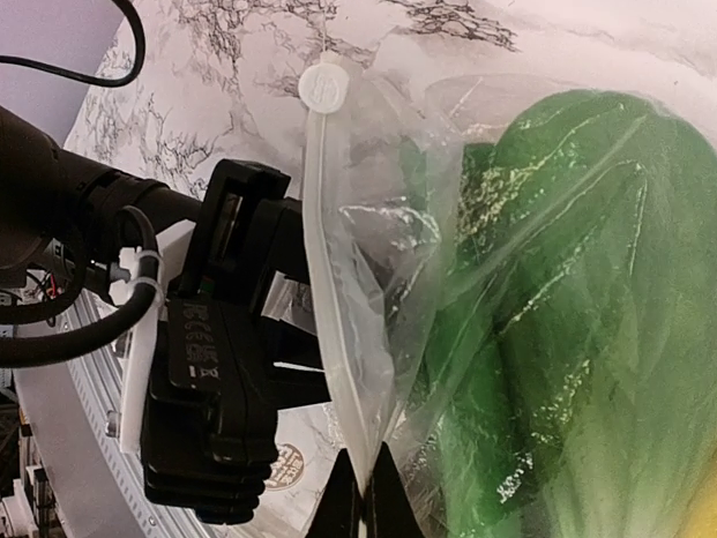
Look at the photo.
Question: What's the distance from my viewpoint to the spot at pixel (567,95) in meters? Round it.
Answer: 0.15m.

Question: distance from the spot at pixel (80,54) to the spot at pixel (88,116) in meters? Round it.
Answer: 0.14m.

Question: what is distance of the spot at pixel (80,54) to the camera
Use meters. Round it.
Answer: 0.46m.

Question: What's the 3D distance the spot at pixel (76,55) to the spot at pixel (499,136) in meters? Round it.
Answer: 0.65m.

